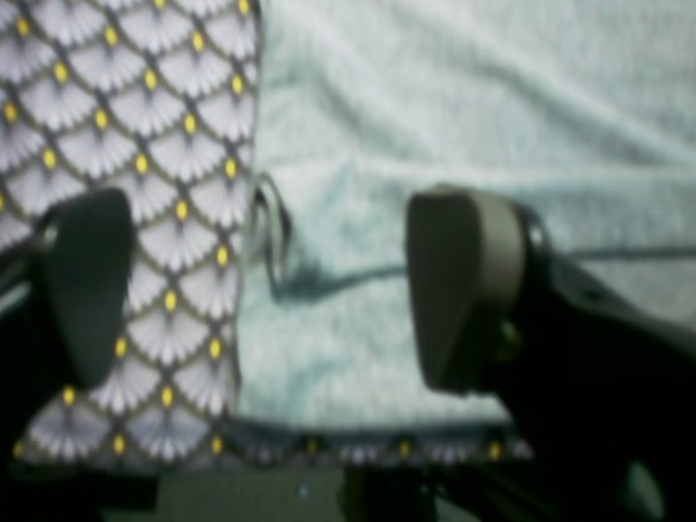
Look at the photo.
Taking 20 inches as the threshold, is the spot at pixel column 484, row 145 beyond it from the camera?
No

How much is the distance from the spot at pixel column 425, row 89 to the spot at pixel column 251, row 436? [inches] Tell me briefly.
Close to 6.9 inches.

Could you check if the spot at pixel column 245, row 349 is closer to the camera than 16 inches?
Yes

